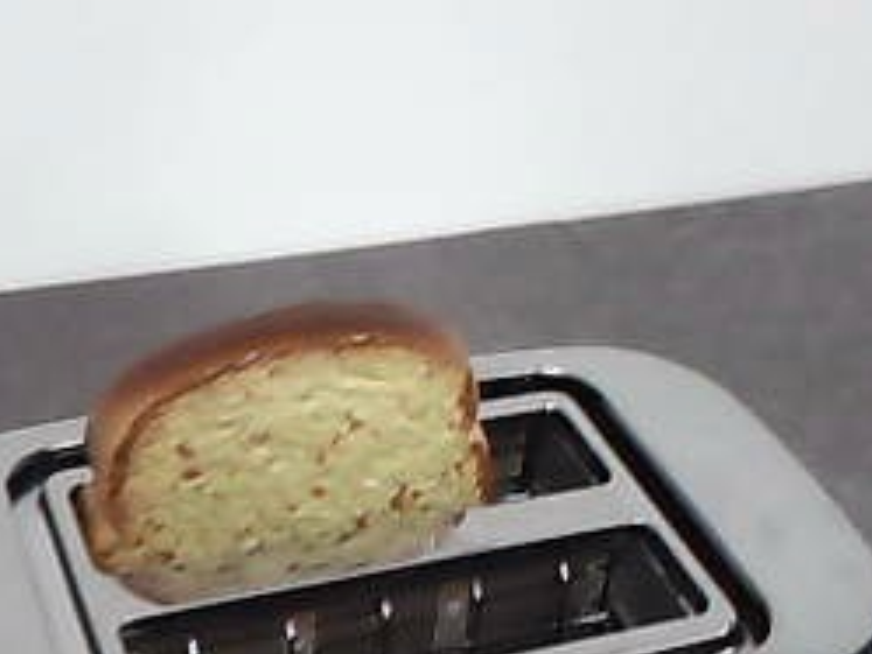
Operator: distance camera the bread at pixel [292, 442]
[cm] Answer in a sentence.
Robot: Relative to the camera, the bread at pixel [292, 442] sits at a depth of 39.6 cm.
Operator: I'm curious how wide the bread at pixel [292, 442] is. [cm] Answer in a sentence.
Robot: Measured across, the bread at pixel [292, 442] comes to 6.5 cm.
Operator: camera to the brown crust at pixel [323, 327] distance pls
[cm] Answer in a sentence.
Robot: The estimated depth of the brown crust at pixel [323, 327] from the camera is 38.7 cm.
